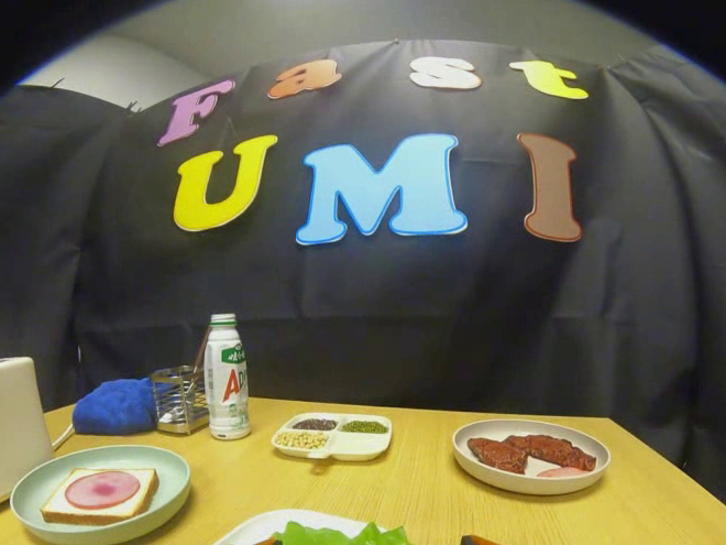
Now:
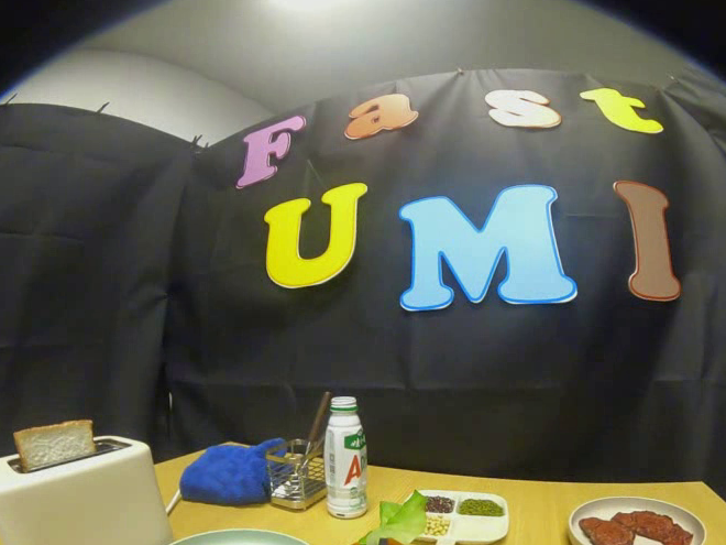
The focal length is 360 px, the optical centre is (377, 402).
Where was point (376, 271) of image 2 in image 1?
[277, 212]
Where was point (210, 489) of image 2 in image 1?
[100, 418]
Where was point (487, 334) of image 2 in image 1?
[378, 264]
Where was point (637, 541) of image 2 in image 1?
[531, 461]
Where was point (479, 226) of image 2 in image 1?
[377, 168]
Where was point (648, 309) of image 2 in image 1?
[547, 250]
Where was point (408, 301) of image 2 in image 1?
[303, 236]
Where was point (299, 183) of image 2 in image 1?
[216, 138]
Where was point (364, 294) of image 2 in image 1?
[263, 234]
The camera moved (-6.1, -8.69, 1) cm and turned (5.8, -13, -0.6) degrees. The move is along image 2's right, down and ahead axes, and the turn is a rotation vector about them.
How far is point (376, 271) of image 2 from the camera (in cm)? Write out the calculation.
Same point in image 1: (277, 212)
Lens distortion: too large to triangulate
Depth ≈ 75.6 cm
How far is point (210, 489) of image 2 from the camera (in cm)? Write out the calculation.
Same point in image 1: (100, 418)
Lens distortion: too large to triangulate
Depth ≈ 53.8 cm
